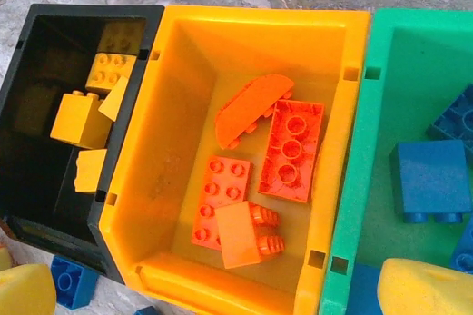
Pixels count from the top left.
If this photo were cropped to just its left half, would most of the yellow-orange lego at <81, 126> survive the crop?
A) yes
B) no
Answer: A
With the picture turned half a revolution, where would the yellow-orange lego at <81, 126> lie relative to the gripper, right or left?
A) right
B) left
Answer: A
